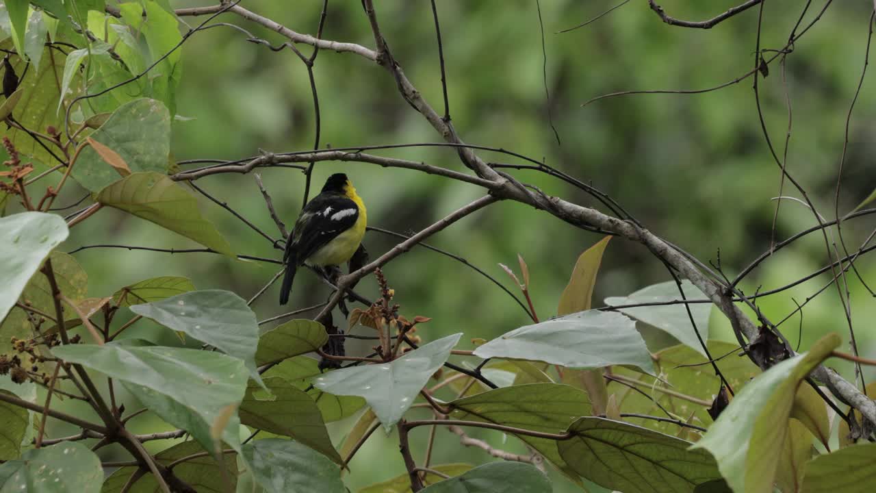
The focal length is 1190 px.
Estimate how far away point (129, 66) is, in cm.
117.3
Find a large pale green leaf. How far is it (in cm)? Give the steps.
Position in the image: (169, 373)
Edges: (53, 348), (244, 390)
Apparent size = √((244 - 53)² + (390 - 348)²) = 196 px
True size ≈ 15.6 cm
Depth = focal length · true size / apparent size = 1190 · 15.6 / 196 = 94.7 cm
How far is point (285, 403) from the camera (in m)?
1.058
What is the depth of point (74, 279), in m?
1.131
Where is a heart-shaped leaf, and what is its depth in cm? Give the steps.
Position in the image: (575, 342)
Edges: (475, 350), (643, 342)
Apparent size = √((643 - 475)² + (350 - 342)²) = 168 px
True size ≈ 14.9 cm
Depth = focal length · true size / apparent size = 1190 · 14.9 / 168 = 105.5 cm
